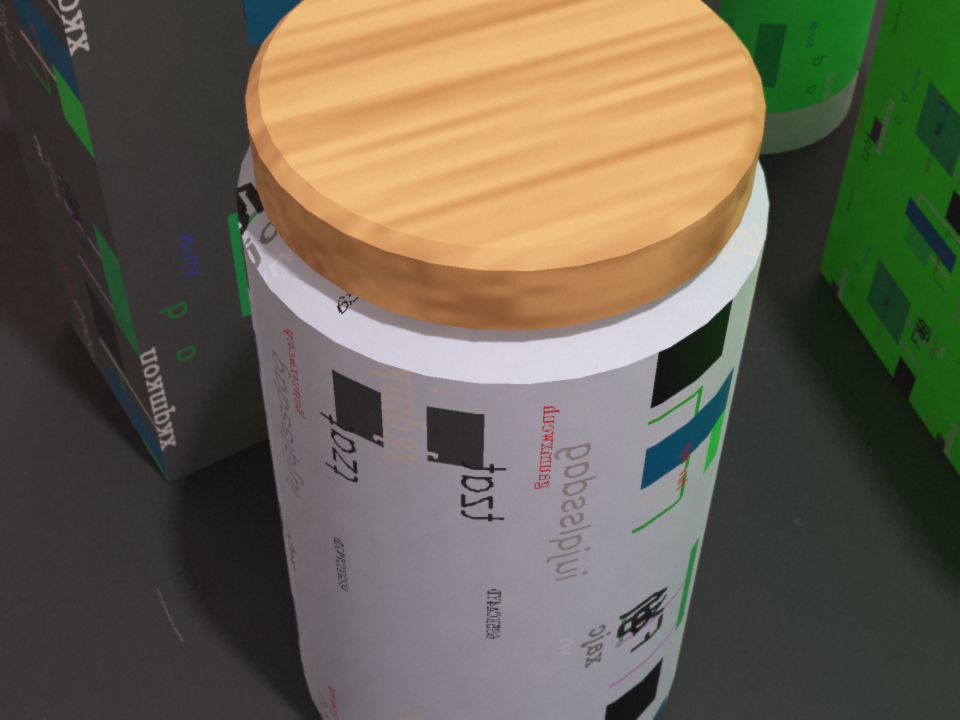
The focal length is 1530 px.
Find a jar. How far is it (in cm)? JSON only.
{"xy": [498, 339], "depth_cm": 20.3}
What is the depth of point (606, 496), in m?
0.227
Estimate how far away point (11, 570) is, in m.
0.339
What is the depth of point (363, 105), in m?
0.210
